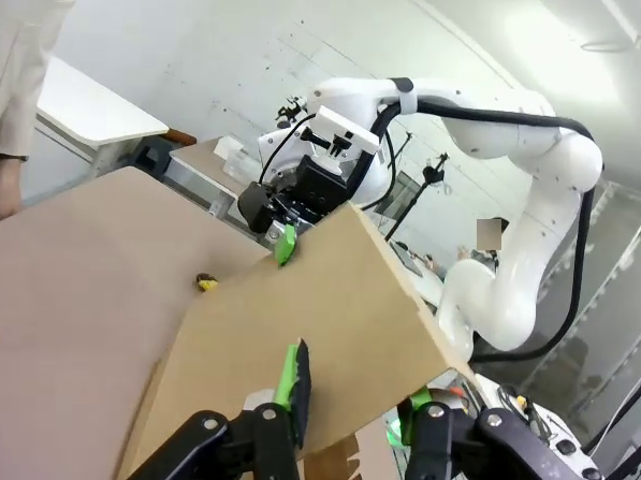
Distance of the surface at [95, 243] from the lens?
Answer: About 0.47 m.
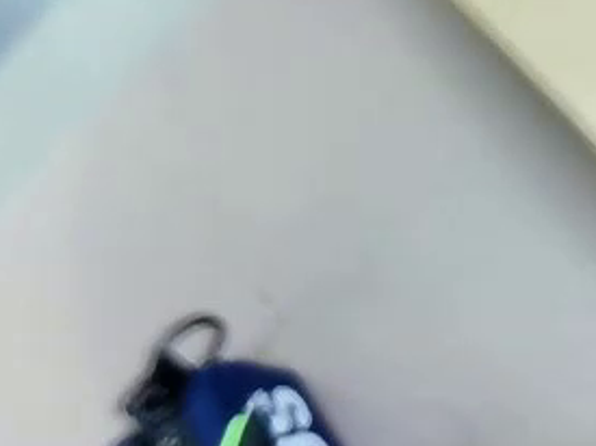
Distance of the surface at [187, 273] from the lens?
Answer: About 0.43 m.
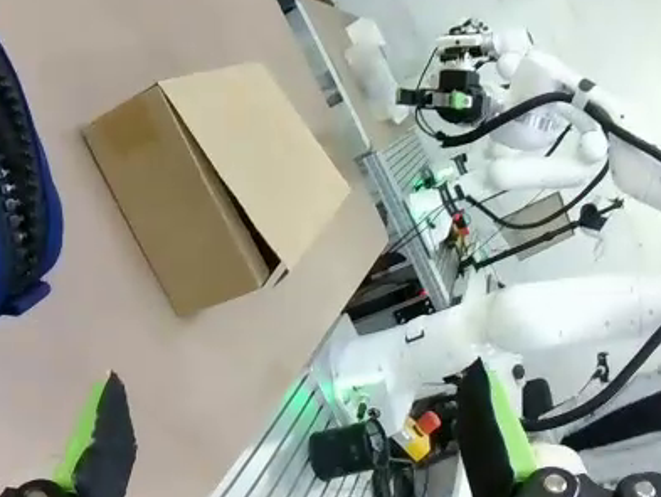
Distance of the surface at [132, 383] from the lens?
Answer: About 0.43 m.
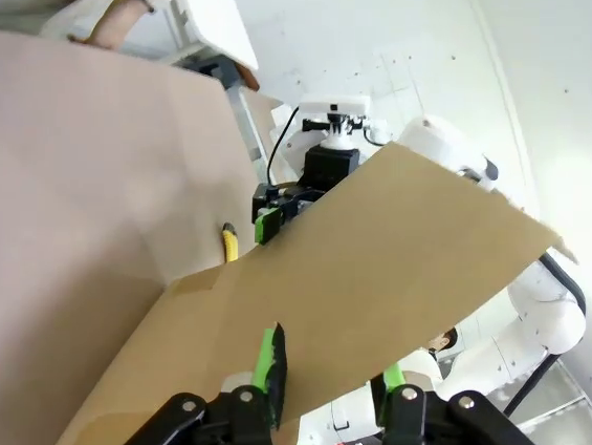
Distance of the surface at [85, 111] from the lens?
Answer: About 0.32 m.
